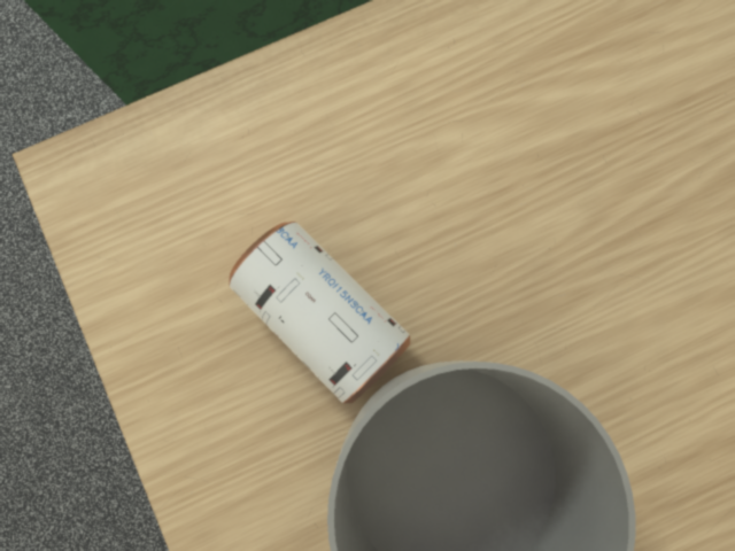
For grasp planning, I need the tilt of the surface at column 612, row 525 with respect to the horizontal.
90 deg
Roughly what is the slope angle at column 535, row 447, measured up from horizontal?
0 deg
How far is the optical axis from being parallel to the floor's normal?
7 deg
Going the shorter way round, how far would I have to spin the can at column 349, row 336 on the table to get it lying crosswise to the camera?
45 deg
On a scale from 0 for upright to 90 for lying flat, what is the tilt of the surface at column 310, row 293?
82 deg
